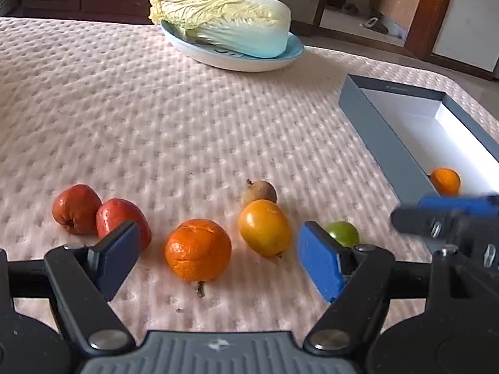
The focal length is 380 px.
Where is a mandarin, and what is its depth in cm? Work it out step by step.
Position in the image: (197, 250)
Opposite edges: (175, 274), (221, 227)
Apparent size = sqrt((221 - 175)^2 + (274 - 227)^2) = 66 px
True size: about 3.8 cm
Distance from the camera = focal length * true size / apparent size = 380 * 3.8 / 66 = 21.9 cm
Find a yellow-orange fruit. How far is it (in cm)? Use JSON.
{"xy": [265, 228], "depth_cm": 23.0}
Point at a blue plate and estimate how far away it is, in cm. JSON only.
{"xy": [236, 62], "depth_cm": 44.7}
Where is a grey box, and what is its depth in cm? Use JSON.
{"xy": [377, 128], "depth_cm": 35.7}
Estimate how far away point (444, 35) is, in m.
2.43
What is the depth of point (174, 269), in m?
0.21
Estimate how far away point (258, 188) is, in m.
0.26
